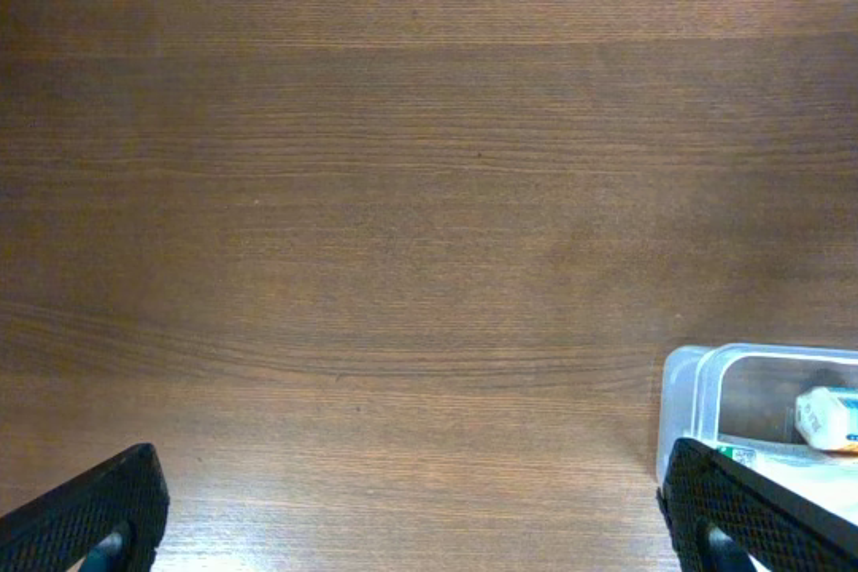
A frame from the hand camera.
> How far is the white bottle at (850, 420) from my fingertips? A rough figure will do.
381 mm
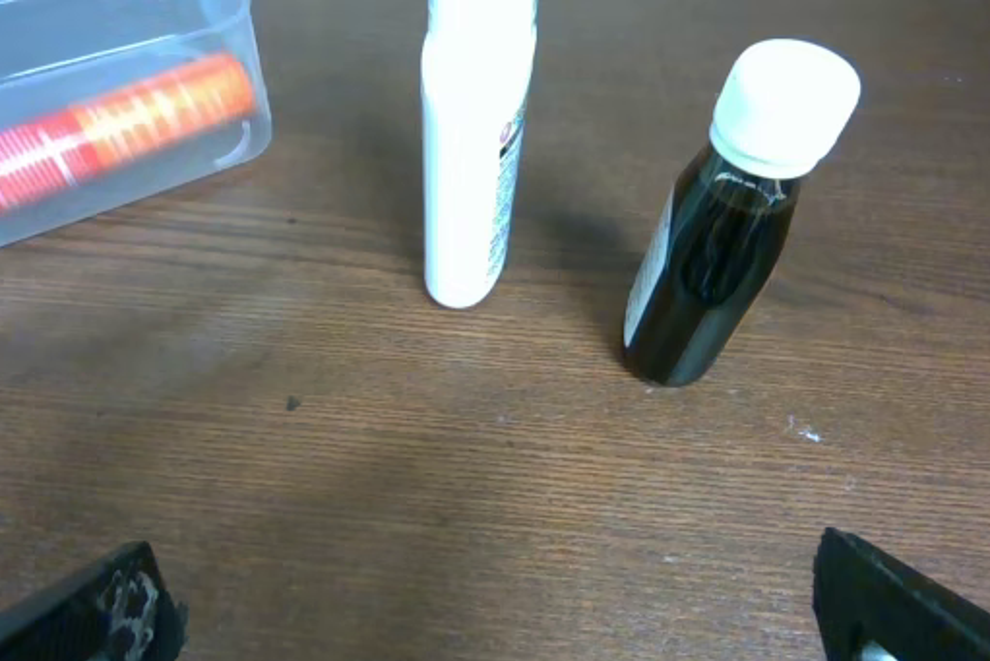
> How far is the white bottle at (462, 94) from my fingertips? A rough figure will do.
129 mm
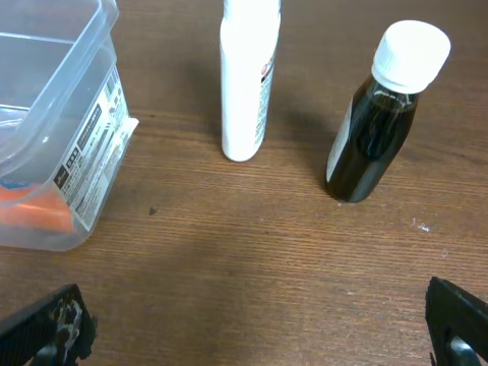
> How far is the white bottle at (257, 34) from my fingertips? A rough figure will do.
132 mm
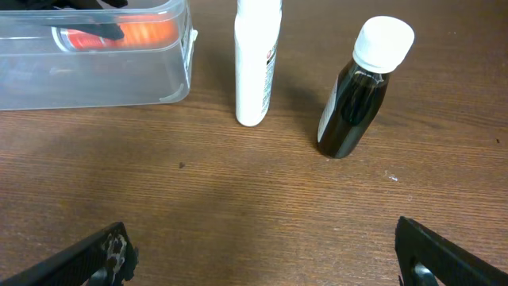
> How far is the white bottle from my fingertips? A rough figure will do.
129 mm
